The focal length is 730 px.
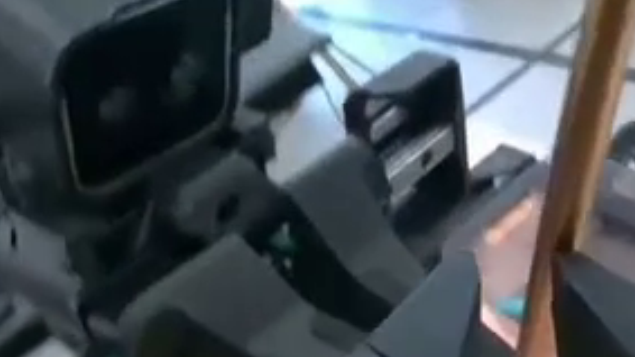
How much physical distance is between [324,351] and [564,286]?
6.7 cm

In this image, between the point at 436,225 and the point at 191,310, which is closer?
the point at 191,310

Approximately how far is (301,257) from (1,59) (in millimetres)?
74

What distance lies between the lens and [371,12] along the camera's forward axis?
476.4 centimetres

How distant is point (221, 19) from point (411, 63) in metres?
0.071

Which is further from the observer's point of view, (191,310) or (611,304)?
(191,310)

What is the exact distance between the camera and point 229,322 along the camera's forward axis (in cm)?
15.1

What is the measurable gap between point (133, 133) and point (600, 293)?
0.373 feet

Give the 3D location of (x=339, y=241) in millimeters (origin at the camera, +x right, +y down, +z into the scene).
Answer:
(6, 14, 168)

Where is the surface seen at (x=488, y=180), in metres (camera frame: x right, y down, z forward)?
(0.173, 0.002, 0.715)

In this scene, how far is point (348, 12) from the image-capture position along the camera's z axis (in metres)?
4.869

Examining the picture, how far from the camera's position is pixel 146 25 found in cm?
15.6

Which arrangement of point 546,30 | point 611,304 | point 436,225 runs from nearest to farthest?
point 611,304, point 436,225, point 546,30

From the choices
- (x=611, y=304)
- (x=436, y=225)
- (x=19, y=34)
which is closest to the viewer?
(x=611, y=304)

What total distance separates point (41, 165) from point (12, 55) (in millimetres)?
26

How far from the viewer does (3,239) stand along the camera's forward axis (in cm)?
20.1

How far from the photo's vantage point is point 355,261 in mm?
165

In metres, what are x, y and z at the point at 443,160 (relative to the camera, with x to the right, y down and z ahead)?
(0.041, -0.006, 0.234)

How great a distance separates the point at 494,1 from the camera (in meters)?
3.663

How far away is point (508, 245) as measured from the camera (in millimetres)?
619

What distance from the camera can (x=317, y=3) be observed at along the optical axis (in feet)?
17.266
